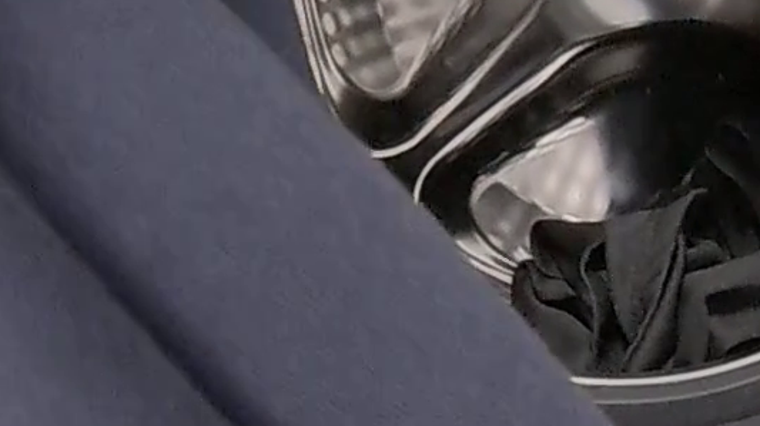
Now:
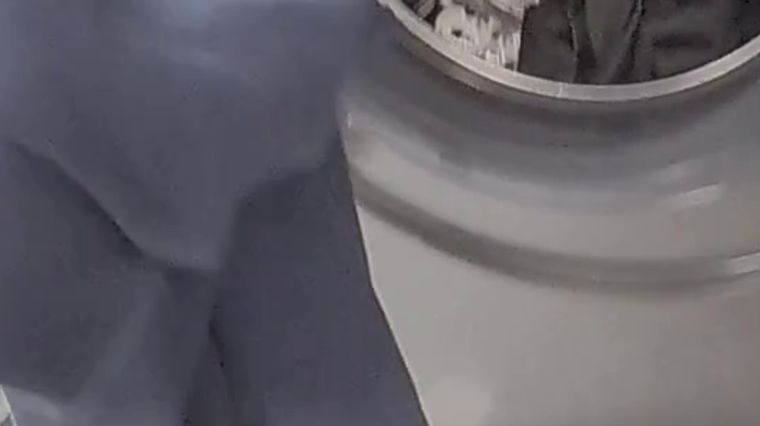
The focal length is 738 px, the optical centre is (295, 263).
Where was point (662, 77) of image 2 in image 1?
[735, 353]
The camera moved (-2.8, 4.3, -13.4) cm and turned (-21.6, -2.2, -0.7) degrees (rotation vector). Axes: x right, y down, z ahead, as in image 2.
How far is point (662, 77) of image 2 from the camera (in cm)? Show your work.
In image 1: (735, 353)
Lens distortion: too large to triangulate
Estimated depth ≈ 38.7 cm
